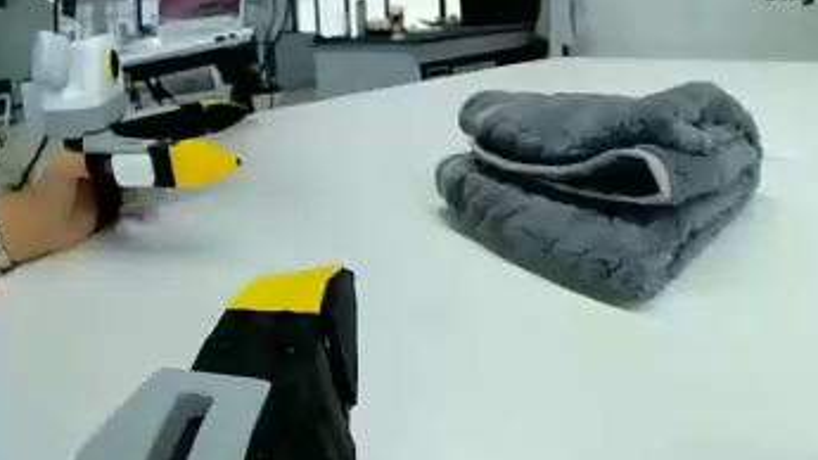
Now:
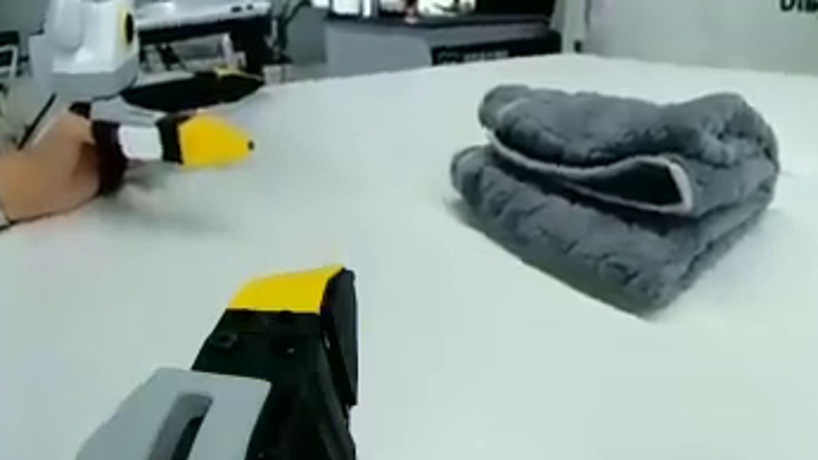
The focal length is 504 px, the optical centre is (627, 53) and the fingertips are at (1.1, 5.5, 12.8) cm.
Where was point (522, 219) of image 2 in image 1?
[506, 221]
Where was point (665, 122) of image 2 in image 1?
[639, 114]
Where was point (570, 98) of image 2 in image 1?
[548, 99]
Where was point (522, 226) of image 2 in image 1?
[506, 228]
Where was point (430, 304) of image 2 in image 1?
[426, 305]
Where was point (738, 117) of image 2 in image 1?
[714, 104]
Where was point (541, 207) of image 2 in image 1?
[524, 208]
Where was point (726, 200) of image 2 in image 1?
[707, 188]
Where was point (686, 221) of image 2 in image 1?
[665, 211]
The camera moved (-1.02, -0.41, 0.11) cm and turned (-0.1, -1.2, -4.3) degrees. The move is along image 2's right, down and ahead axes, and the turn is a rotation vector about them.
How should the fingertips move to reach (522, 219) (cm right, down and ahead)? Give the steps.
Match in image 1: (506, 221)
Lens distortion: too large to triangulate
Estimated depth ≈ 25.4 cm
Right of the camera ≈ -5.5 cm
Down from the camera ≈ 8.8 cm
From the fingertips = (right, down, depth) − fingertips = (-5.5, 8.8, 25.4) − (1.1, 5.5, 12.8) = (-6.6, 3.3, 12.6) cm
If I closed now, would that point be between the fingertips? no
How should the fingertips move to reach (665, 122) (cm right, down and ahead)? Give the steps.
Match in image 1: (639, 114)
Lens distortion: small
Corrected for the turn = (639, 114) rotated by (0.1, 1.2, 4.3) degrees = (645, 114)
Parallax in x = 645 − 665 = -20 px
Pixels from centre = 645 − 627 = 18 px
Depth = (focal length × move right − pixels from centre × move ahead) ÷ parallax = (504 × (-1.02) − 18 × 0.11) ÷ (-20) = (-514.08 − 1.98) ÷ (-20) = -516.06 ÷ (-20) = 25.8 cm
Right of the camera = (x − centre x) × depth ÷ focal length = (665 − 627) × 25.8 ÷ 504 = 1.9 cm
Down from the camera = (y − centre y) × depth ÷ focal length = (122 − 53) × 25.8 ÷ 504 = 3.5 cm
From the fingertips = (right, down, depth) − fingertips = (1.9, 3.5, 25.8) − (1.1, 5.5, 12.8) = (0.8, -2.0, 13.0) cm
If I closed now, would that point be between the fingertips? no
